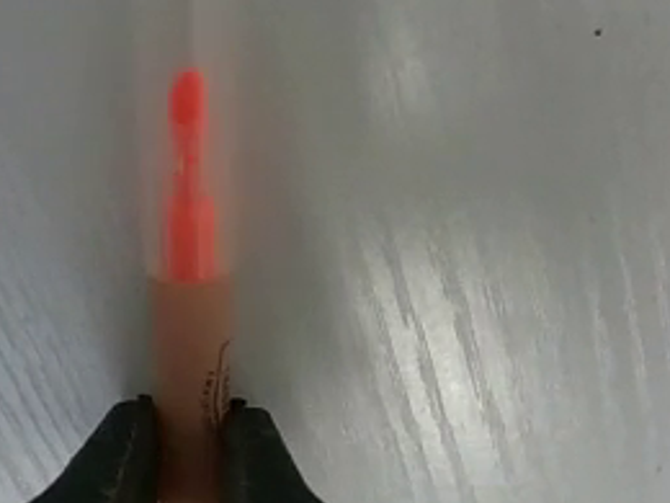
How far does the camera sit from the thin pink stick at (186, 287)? ~137 millimeters.
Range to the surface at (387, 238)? ~141 millimeters.
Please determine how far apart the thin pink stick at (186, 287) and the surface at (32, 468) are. ~40 millimeters.
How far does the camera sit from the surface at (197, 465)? ~145 millimeters.
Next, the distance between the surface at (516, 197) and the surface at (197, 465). ~59 millimeters.
